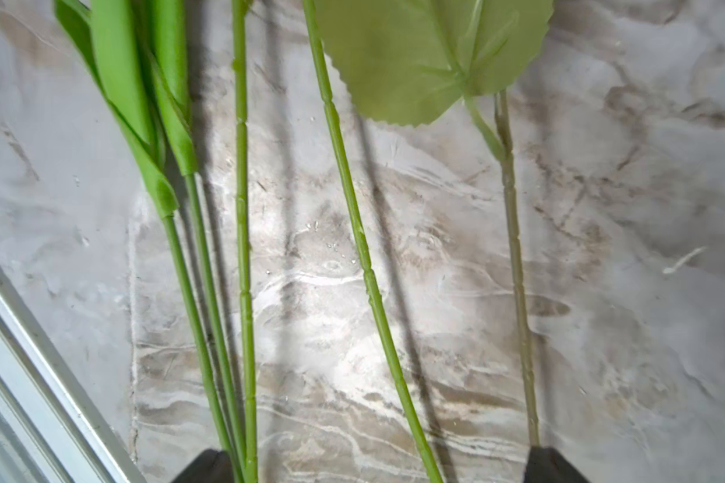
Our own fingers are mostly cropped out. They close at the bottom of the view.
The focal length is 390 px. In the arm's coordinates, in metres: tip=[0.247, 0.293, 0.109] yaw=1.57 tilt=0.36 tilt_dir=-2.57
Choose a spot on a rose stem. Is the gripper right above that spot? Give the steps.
Rose stem: at (360, 237)
Going straight down, the gripper lands at: (423, 326)
Error right in the picture: about -0.027 m
Error up in the picture: about 0.041 m
Picture right, in the arm's axes = (cos(yaw), sin(yaw)) = (cos(1.57), sin(1.57)) = (0.001, 1.000)
Picture up, in the arm's axes = (-sin(yaw), cos(yaw)) = (-1.000, 0.001)
Move = error right * picture right + error up * picture up = -0.027 * (0.001, 1.000) + 0.041 * (-1.000, 0.001) = (-0.041, -0.027) m
Target = tip + move = (0.247, 0.293) + (-0.041, -0.027) = (0.206, 0.266) m
Length of the move = sqrt((-0.041)^2 + (-0.027)^2) = 0.049 m
Lined up (within 0.02 m)? 0.049 >= 0.02, so no
